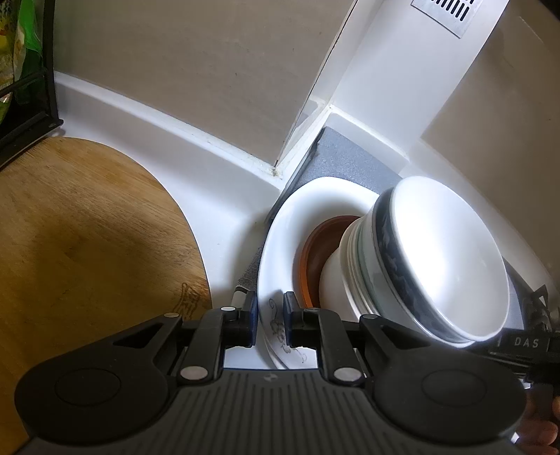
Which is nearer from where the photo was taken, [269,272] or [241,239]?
[269,272]

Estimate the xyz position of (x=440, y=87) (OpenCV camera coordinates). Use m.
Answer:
(0.222, -0.194, 0.272)

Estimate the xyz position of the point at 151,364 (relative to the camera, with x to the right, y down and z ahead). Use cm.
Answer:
(-3.5, 3.7, 5.7)

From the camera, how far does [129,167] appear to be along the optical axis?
0.637 ft

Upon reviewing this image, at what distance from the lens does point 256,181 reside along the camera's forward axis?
19.7 cm

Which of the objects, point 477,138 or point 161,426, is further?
point 477,138

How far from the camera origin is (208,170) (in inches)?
8.00

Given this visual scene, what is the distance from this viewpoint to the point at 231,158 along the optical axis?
19.2cm

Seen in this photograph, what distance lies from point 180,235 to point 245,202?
0.198 feet

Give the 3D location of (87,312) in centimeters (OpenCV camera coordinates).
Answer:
(-11.5, 5.0, 11.8)

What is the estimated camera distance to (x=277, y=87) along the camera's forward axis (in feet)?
0.50

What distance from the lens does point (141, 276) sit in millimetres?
148

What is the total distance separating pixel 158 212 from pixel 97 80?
0.17 meters

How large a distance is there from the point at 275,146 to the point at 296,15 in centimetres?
9.6

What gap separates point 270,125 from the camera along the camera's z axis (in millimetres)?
174

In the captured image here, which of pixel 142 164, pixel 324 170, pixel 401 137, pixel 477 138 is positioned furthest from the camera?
pixel 477 138

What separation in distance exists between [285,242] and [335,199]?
0.06 meters

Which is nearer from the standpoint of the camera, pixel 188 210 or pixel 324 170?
pixel 188 210

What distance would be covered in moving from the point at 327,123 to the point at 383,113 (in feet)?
0.28

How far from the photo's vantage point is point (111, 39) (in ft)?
0.51

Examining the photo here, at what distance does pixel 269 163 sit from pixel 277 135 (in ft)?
0.08

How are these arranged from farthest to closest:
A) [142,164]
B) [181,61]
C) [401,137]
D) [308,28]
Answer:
[401,137] → [142,164] → [181,61] → [308,28]

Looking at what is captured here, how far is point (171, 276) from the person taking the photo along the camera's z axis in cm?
15.7
